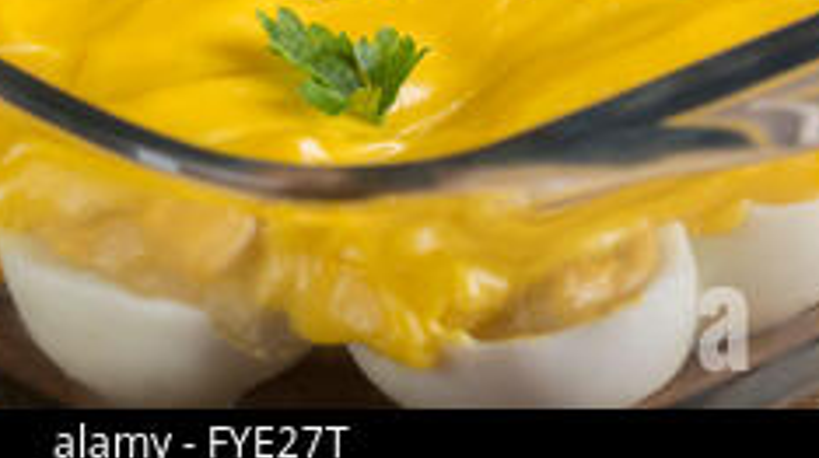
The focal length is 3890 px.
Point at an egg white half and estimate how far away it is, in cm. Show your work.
Location: (565, 354)
Edges: (390, 396), (694, 316)
Span in the image = √((694 - 390)² + (396 - 316)²) = 314 px
Real span ≈ 4.5 cm
Distance = focal length · real span / span in the image = 3890 · 4.5 / 314 = 55.7 cm
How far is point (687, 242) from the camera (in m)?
0.570
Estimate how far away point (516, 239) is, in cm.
54.3
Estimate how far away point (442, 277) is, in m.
0.546
